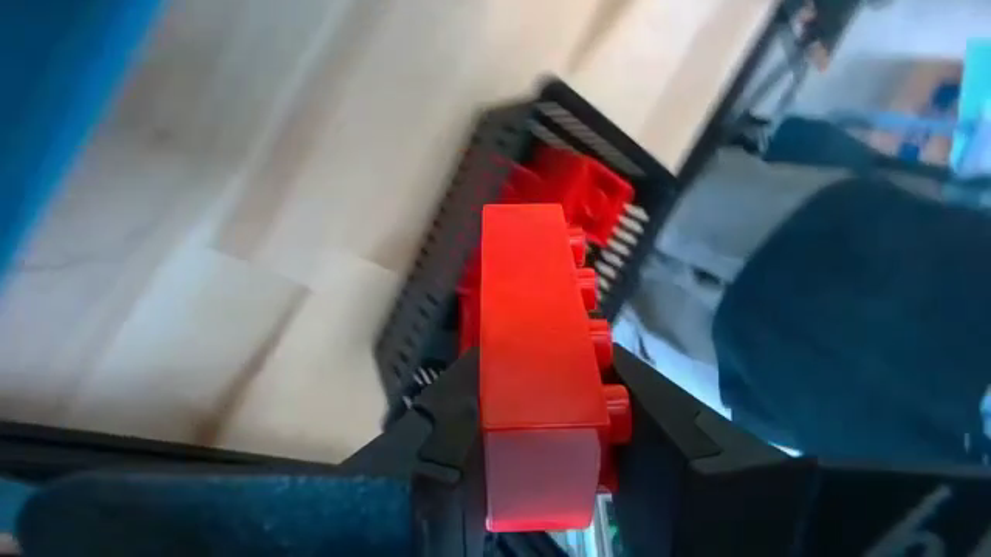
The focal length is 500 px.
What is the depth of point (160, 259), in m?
0.18
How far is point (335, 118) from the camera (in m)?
0.19
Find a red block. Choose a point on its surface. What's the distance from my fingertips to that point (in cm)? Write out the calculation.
Where the fingertips would meet: pixel (545, 371), depth ≈ 11.0 cm
Red block: pixel (533, 356), depth ≈ 8.9 cm
Forward = object depth − fingertip depth = 8.9 − 11.0 = -2.1 cm
Right of the fingertips ≈ -0.4 cm
Down from the fingertips ≈ -0.6 cm
Distance = √(forward² + right² + down²) = √((-2.1)² + (-0.4)² + (-0.6)²) = 2.2 cm
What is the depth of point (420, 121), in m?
0.21
